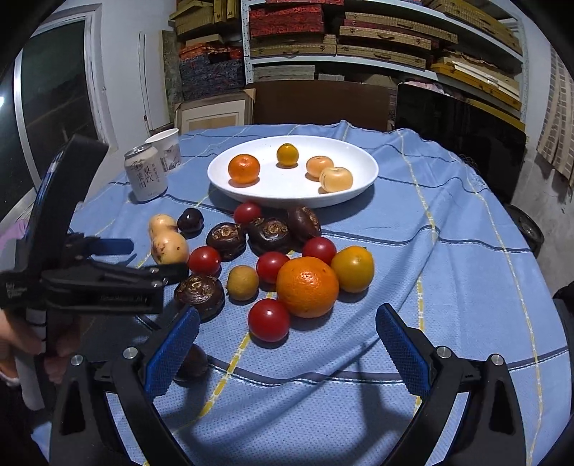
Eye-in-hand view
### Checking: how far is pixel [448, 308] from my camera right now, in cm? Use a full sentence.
Pixel [448, 308] appears at a camera distance of 16 cm.

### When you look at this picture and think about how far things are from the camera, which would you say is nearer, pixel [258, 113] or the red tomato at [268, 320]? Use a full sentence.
In the depth comparison of pixel [258, 113] and the red tomato at [268, 320], the closer one is the red tomato at [268, 320].

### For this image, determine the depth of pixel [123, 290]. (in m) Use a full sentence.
The z-distance from the camera to pixel [123, 290] is 0.10 m.

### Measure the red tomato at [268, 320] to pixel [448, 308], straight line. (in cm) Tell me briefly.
Straight-line distance, the red tomato at [268, 320] to pixel [448, 308]: 16 cm.

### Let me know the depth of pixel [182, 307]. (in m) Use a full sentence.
The distance from the camera to pixel [182, 307] is 0.16 m.

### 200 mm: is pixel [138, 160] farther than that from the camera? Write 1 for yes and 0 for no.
1

